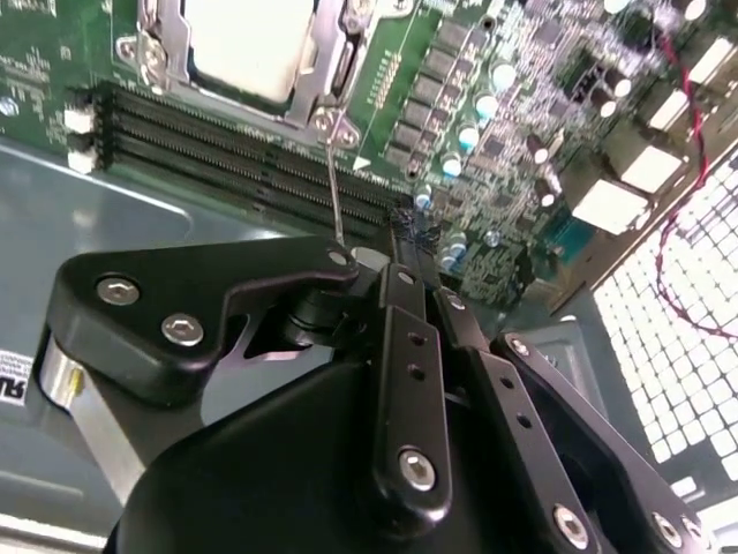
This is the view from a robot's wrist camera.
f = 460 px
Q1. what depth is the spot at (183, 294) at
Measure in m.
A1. 0.077 meters

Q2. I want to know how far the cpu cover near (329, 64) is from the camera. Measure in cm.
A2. 17.1 centimeters

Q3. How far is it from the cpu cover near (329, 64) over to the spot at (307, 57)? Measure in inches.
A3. 0.3 inches

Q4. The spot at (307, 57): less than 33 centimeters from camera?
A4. Yes

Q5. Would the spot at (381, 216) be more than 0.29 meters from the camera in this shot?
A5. No

